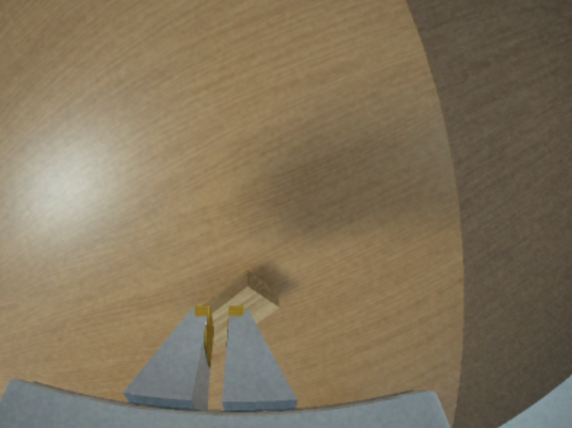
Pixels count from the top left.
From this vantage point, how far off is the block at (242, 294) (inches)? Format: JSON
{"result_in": 6.5}
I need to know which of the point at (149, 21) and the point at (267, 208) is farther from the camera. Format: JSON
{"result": "point at (267, 208)"}
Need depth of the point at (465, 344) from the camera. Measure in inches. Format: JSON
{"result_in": 55.4}
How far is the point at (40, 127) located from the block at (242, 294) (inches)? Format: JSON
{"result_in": 5.6}
